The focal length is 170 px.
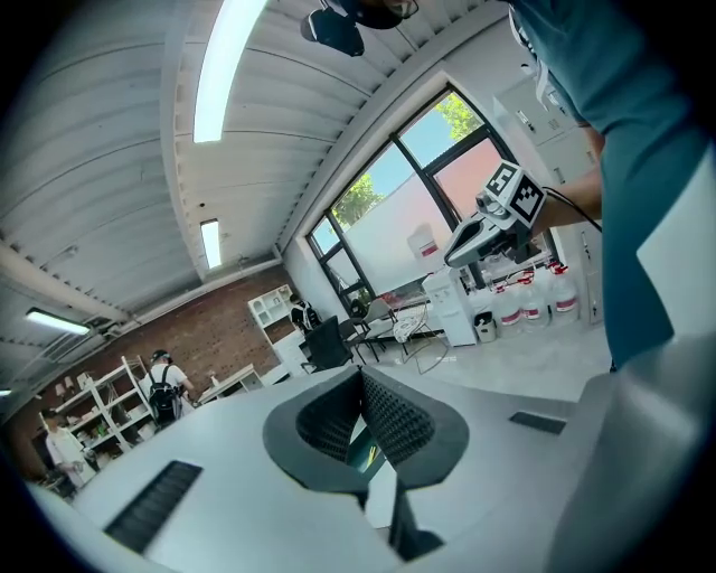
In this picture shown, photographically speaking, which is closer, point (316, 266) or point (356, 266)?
point (356, 266)

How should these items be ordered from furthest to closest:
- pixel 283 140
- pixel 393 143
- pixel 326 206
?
pixel 326 206 → pixel 393 143 → pixel 283 140

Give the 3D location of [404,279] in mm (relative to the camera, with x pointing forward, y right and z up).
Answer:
(2962, 829, 49)

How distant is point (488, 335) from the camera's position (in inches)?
62.92

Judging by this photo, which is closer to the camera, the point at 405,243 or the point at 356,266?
the point at 405,243

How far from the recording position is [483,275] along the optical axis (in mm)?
1801

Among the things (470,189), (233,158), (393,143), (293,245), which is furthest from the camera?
(293,245)

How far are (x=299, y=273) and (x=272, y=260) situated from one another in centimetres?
79.5

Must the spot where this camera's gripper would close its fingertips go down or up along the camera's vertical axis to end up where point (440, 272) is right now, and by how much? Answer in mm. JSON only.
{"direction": "up", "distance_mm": 161}

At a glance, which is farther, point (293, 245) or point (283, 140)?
point (293, 245)

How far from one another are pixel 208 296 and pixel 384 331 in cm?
398.8

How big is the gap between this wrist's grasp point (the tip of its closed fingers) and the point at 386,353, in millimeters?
2917

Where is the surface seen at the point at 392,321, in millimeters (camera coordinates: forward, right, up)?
(2571, 531, -623)

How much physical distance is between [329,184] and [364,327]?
2.589 meters

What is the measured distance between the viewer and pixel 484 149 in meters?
1.429

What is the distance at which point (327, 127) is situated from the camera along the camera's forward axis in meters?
1.707

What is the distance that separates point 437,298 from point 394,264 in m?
1.241

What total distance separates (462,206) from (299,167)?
2408mm

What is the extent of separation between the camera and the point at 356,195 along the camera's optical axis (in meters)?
2.841

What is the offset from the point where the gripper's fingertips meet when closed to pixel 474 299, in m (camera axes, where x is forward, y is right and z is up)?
(1.811, 1.496, -0.172)

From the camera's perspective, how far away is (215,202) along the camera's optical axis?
69.28 inches

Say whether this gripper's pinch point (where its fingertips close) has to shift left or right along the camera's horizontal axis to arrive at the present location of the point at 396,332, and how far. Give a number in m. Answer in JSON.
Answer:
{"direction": "right", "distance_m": 0.484}

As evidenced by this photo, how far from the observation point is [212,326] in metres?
3.074

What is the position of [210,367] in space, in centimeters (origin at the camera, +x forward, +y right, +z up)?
(277.7, -323.8, -189.0)

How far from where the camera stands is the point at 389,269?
3.054 meters

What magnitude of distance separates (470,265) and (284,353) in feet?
13.716

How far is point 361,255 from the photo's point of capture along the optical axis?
331.4cm
